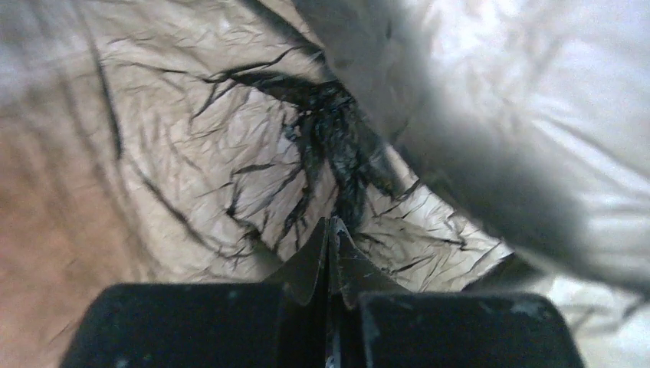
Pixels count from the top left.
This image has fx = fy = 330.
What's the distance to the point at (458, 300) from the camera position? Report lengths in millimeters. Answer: Roughly 37 mm from the viewpoint.
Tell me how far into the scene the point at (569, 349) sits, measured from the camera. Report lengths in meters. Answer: 0.030 m or so.
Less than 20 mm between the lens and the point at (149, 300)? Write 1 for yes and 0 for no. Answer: 0
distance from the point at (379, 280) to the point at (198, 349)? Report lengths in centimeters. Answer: Best guess: 5.3 cm.
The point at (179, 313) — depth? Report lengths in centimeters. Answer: Roughly 3.5 cm.
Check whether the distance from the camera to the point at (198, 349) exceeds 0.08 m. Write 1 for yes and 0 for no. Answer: 0
